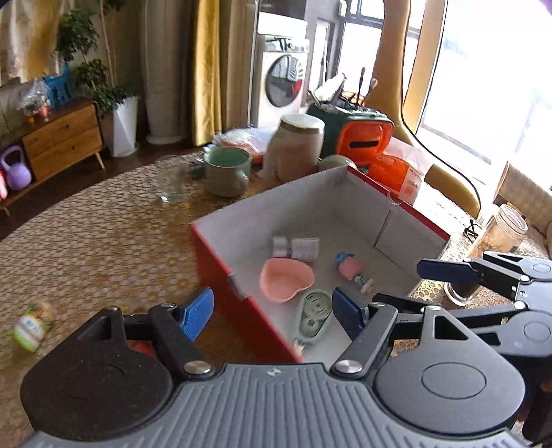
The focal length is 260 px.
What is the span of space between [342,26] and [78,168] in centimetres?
277.4

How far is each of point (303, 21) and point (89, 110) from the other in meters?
1.77

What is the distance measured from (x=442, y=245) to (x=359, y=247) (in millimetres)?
143

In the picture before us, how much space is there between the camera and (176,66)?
4.287ft

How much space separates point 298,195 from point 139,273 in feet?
0.86

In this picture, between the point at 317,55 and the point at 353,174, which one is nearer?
the point at 353,174

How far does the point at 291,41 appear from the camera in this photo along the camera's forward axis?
1.64 meters

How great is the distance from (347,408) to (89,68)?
1.82 meters

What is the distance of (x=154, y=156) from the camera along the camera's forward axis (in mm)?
1535

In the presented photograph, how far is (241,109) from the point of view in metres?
1.63

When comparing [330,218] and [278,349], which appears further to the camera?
[330,218]

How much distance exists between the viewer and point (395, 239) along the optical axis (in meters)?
0.37

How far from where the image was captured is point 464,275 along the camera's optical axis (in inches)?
6.31

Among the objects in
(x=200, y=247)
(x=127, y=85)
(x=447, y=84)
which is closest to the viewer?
(x=200, y=247)

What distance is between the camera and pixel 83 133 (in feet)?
3.74

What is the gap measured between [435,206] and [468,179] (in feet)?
1.63

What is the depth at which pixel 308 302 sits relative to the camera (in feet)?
1.03

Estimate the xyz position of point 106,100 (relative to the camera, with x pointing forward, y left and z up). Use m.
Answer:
(1.148, 0.988, 0.763)

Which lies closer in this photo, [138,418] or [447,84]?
[138,418]

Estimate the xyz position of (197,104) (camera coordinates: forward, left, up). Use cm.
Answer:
(141.8, 47.2, 77.3)

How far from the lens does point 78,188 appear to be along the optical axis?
1235 mm

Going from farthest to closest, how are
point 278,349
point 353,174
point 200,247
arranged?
1. point 353,174
2. point 200,247
3. point 278,349

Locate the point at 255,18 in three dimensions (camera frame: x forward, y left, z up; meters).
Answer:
(1.163, 0.109, 1.263)
